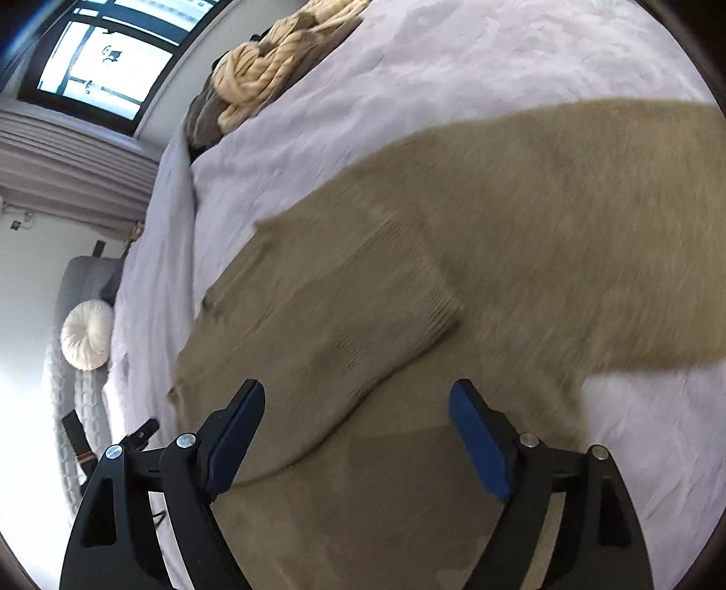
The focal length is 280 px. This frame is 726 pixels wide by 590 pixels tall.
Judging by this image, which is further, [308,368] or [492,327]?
[308,368]

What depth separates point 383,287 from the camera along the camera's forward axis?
16.1 centimetres

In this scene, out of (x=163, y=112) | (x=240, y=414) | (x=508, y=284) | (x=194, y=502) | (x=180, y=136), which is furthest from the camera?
(x=163, y=112)

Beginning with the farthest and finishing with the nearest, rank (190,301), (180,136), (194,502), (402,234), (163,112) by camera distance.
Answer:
(163,112)
(180,136)
(190,301)
(402,234)
(194,502)

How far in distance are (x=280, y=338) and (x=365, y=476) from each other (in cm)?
11.6

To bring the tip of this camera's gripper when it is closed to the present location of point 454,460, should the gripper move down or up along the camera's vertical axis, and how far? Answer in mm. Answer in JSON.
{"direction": "down", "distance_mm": 41}

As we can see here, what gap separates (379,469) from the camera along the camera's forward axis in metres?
0.15

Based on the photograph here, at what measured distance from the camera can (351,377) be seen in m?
0.16

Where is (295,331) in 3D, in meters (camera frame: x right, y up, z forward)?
(-0.044, -0.015, 0.195)

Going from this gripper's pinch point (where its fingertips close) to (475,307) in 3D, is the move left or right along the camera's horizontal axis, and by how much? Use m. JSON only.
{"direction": "right", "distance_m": 0.057}

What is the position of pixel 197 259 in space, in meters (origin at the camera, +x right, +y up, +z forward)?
(-0.253, 0.080, 0.388)

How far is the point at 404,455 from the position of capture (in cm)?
14.0

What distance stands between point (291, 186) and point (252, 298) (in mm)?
114

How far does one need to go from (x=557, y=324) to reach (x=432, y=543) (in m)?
0.13

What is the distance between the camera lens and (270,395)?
0.651 ft

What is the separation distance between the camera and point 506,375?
112mm

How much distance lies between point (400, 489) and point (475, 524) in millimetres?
50

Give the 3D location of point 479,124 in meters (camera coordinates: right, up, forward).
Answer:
(0.076, 0.115, 0.133)

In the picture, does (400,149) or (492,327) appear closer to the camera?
(492,327)

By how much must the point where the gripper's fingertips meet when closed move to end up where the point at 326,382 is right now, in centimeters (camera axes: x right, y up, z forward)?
(-2.1, -0.9, 4.3)

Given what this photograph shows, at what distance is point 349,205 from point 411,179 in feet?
0.16

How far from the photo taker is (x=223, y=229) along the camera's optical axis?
13.33 inches

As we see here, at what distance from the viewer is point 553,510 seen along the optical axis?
0.08 m

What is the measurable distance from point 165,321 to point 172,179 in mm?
361

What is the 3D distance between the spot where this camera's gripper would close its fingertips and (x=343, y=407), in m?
0.04

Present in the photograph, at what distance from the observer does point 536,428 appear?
9.6cm

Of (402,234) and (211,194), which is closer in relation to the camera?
(402,234)
